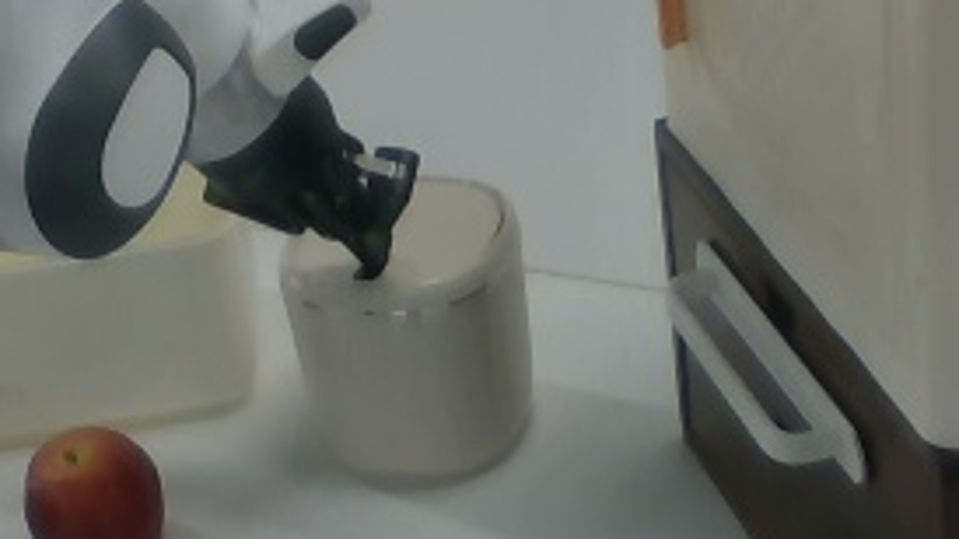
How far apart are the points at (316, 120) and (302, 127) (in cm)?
1.2
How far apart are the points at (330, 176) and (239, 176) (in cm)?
5.8
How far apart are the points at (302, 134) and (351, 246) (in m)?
0.132
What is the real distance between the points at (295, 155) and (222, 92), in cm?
7.5
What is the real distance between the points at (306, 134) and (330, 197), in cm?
6.5
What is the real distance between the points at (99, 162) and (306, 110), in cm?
17.9
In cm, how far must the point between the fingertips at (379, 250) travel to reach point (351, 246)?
2.9
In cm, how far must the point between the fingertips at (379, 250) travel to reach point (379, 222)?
6.9
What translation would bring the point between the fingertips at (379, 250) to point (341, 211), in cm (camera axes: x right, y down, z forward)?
-1.7, -1.6, -7.3
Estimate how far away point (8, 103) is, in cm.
87.7
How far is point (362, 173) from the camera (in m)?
1.087
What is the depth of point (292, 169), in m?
1.050
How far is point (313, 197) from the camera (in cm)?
109.1
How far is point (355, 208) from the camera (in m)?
1.143
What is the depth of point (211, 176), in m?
1.051
